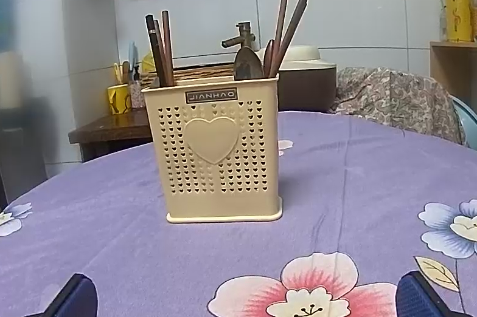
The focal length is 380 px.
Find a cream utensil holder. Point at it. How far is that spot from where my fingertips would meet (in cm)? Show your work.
Where the fingertips would meet: pixel (249, 272), depth ≈ 12.9 cm
Cream utensil holder: pixel (213, 130), depth ≈ 38.0 cm
Forward = object depth − fingertip depth = 38.0 − 12.9 = 25.1 cm
Right of the fingertips ≈ -3.5 cm
Down from the fingertips ≈ -7.7 cm
Total distance = √(forward² + right² + down²) = √(25.1² + (-3.5)² + (-7.7)²) = 26.5 cm
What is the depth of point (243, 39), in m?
1.307
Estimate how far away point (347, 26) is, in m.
1.342
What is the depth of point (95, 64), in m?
1.262
